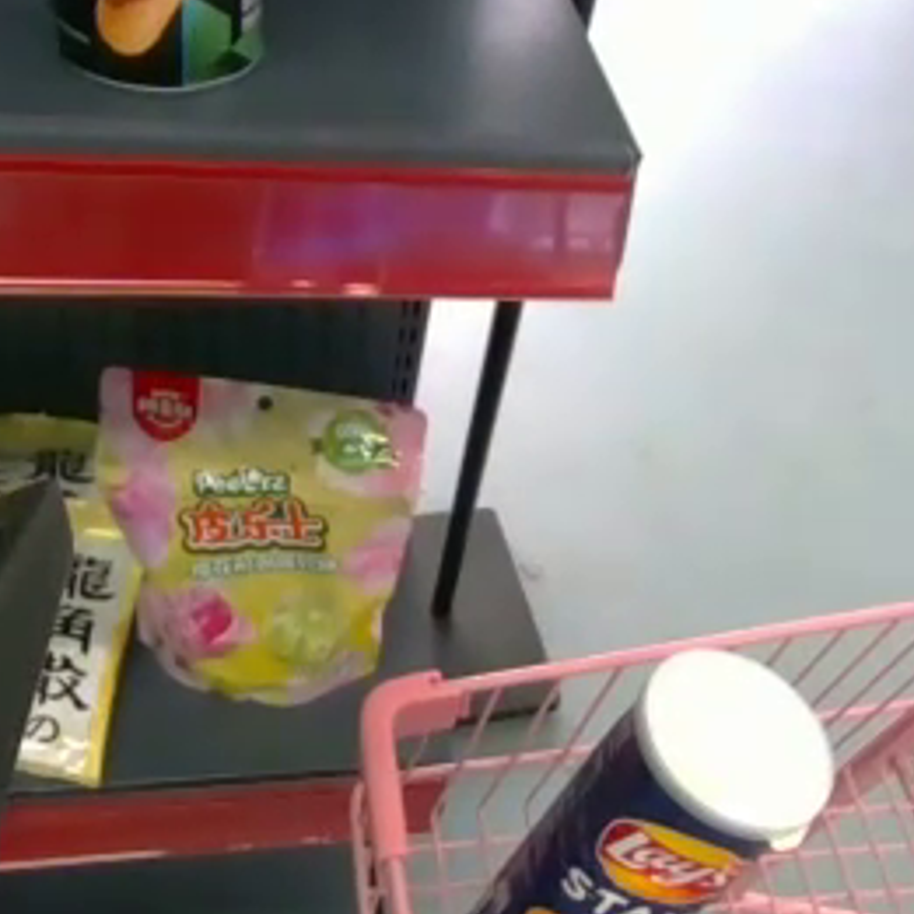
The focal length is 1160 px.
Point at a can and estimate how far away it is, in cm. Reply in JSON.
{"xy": [695, 789], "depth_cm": 36.0}
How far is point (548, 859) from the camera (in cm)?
43.3
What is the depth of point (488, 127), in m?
0.360
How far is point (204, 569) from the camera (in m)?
0.629
